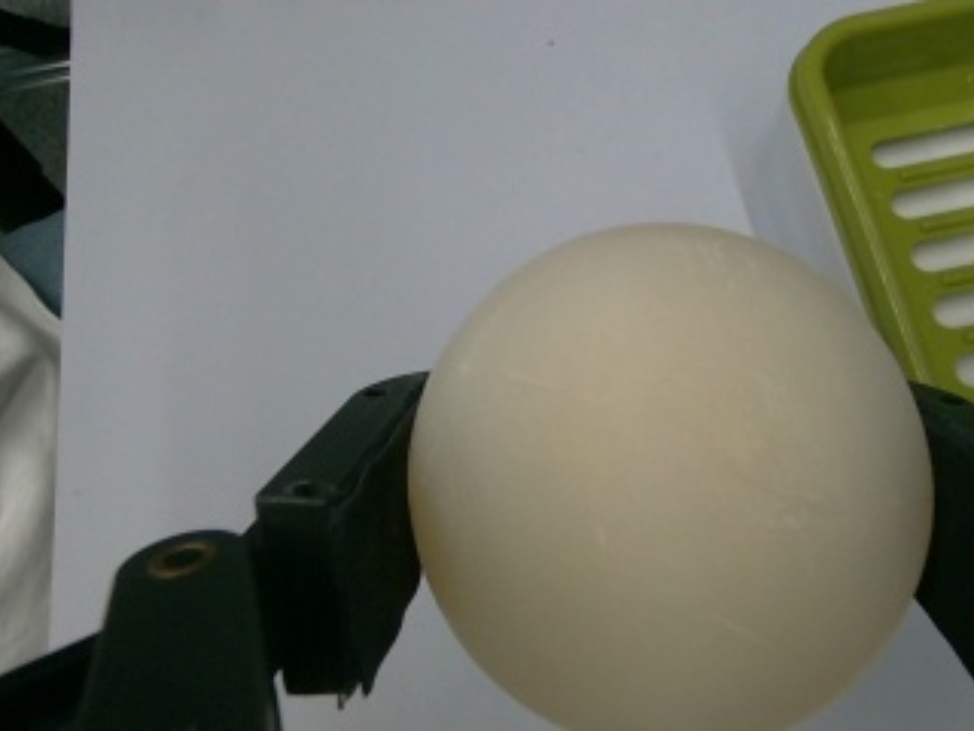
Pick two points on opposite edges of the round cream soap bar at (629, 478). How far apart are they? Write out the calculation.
Physical size ≈ 6.1 cm
Opposite edges: (412, 478), (929, 478)
Size in pixels = 929 - 412 = 517 px
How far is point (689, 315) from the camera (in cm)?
7.3
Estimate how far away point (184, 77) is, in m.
0.237
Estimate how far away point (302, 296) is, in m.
0.207
